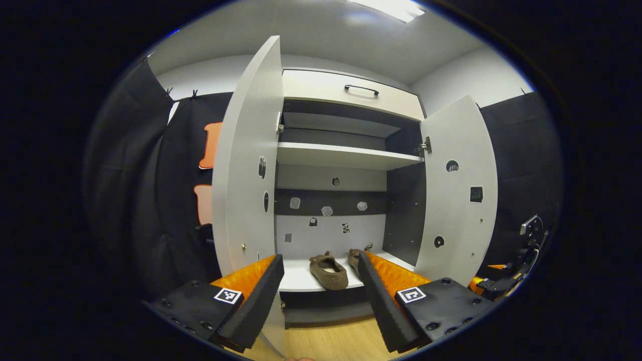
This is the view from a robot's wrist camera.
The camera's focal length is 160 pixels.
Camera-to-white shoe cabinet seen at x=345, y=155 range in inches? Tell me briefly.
Roughly 19.1in.

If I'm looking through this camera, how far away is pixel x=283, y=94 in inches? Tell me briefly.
Estimated at 15.4in.

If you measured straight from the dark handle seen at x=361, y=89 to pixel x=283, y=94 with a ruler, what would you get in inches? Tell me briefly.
Around 10.5in.

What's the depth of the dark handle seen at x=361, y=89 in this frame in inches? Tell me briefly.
Approximately 17.9in.

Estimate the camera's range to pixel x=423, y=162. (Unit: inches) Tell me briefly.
Looks like 19.0in.

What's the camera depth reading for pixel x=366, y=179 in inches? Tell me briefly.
28.0in.

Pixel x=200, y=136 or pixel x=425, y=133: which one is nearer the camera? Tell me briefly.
Pretty sure it's pixel x=425, y=133.

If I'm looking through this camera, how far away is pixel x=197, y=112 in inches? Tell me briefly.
Maybe 27.8in.

